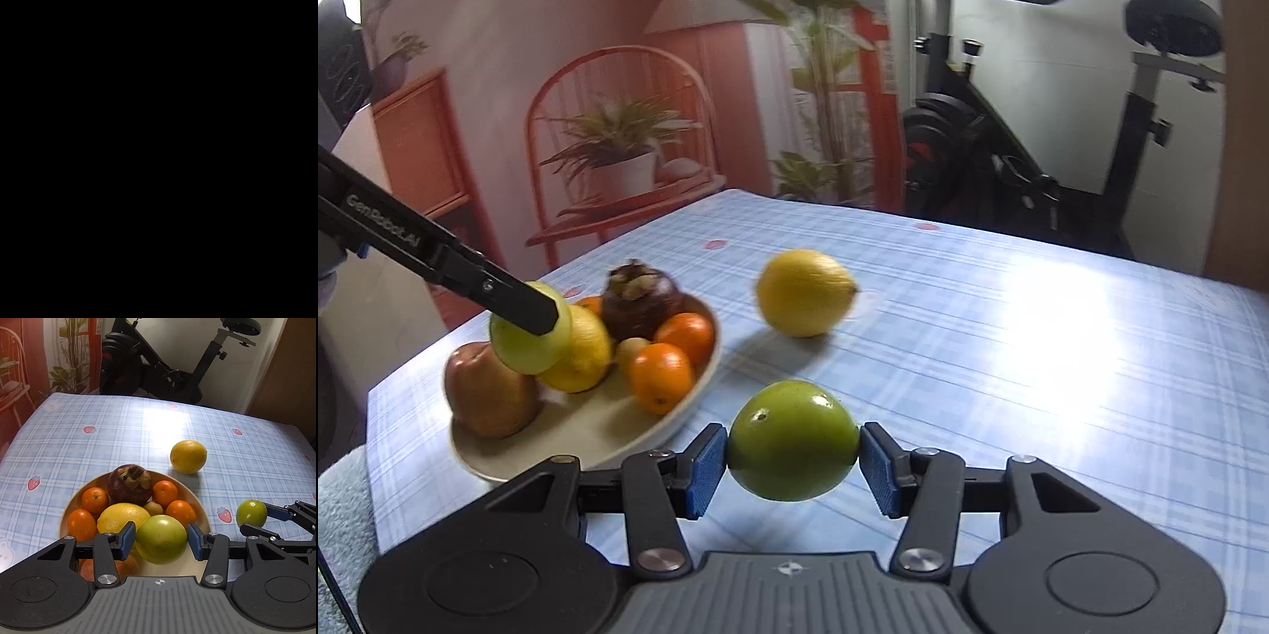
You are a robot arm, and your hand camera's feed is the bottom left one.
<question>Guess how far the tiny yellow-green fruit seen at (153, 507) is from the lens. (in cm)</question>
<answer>23.3 centimetres</answer>
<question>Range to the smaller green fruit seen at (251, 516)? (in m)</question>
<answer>0.213 metres</answer>
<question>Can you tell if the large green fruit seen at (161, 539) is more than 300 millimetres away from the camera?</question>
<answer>no</answer>
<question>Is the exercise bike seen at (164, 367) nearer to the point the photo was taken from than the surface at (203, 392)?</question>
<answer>yes</answer>
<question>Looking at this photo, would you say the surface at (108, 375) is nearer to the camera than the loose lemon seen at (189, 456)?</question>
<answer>no</answer>
